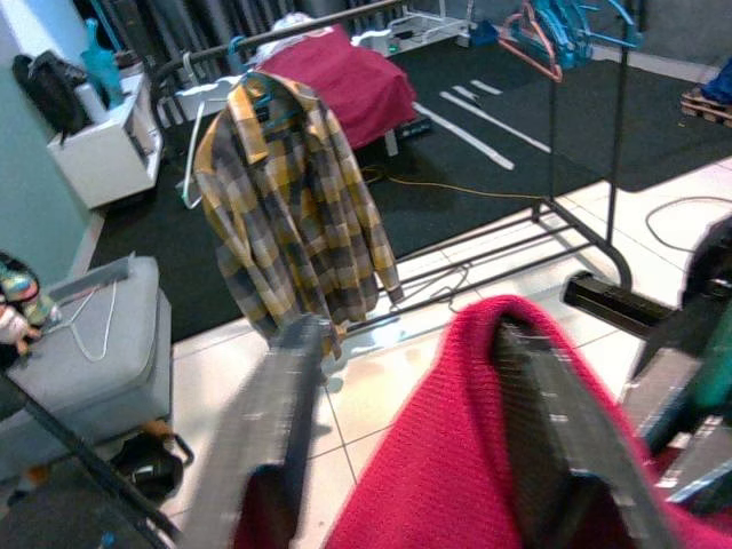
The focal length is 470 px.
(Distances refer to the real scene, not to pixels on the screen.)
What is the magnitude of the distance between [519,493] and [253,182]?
0.96 meters

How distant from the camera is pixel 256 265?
1009 mm

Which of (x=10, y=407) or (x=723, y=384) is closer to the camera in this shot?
(x=723, y=384)

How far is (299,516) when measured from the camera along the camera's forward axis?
7.3 cm

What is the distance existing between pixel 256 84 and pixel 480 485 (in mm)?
1037

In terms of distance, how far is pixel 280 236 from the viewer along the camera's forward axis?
3.472 ft

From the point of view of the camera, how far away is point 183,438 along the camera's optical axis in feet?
4.05

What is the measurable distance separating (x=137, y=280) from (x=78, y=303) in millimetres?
158

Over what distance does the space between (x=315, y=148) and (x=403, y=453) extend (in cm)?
106.8

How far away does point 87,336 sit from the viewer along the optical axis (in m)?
1.10

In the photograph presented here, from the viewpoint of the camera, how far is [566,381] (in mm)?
75

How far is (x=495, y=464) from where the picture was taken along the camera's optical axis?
83 mm

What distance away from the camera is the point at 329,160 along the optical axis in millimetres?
1130

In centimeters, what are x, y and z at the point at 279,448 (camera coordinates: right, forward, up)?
(-1.2, 6.5, -2.5)

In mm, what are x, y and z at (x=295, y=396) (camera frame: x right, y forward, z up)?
(-12, 73, -20)

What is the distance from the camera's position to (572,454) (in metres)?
0.07

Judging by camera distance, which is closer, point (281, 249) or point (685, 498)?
point (685, 498)

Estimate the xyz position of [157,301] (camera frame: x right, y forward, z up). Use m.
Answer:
(-0.575, 1.253, -0.079)

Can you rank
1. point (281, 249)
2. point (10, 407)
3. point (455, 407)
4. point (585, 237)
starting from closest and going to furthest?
point (455, 407), point (10, 407), point (281, 249), point (585, 237)

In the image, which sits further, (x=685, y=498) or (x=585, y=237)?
(x=585, y=237)

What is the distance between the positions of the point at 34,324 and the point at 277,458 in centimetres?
131.9

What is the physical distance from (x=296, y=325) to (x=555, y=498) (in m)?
0.06

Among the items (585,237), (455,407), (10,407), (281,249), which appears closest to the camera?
(455,407)
